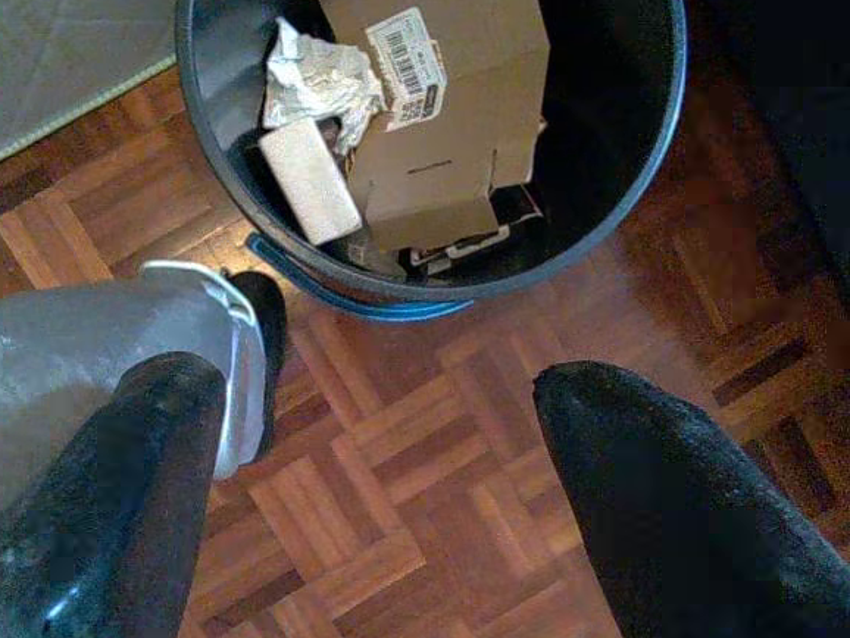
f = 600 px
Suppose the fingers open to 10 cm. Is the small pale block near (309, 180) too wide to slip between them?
No
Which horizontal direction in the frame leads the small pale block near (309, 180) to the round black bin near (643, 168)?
Right
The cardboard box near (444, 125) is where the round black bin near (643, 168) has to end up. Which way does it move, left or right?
Left
